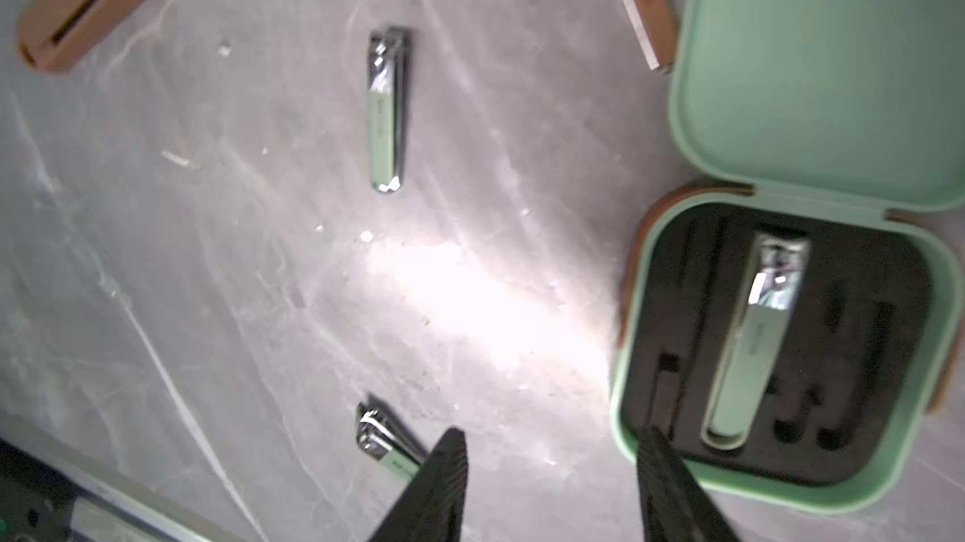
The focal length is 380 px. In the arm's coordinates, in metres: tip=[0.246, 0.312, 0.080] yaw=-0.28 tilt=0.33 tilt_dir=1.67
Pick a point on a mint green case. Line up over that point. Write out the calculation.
Mint green case: at (867, 15)
Spot straight below the gripper: (554, 332)
Offset right in the image ≈ 0.105 m
Offset up in the image ≈ 0.113 m
Image right, in the arm's axes = (cos(yaw), sin(yaw)) = (cos(-0.28), sin(-0.28)) = (0.961, -0.276)
Image up, in the arm's axes = (-sin(yaw), cos(yaw)) = (0.276, 0.961)
Move = offset right * image right + offset up * image up = 0.105 * (0.961, -0.276) + 0.113 * (0.276, 0.961) = (0.132, 0.080) m
New position = tip + move = (0.246, 0.312) + (0.132, 0.080) = (0.378, 0.392) m
Length of the move = sqrt(0.132^2 + 0.080^2) = 0.154 m
Already lined up (within 0.02 m)? 0.154 >= 0.02, so no
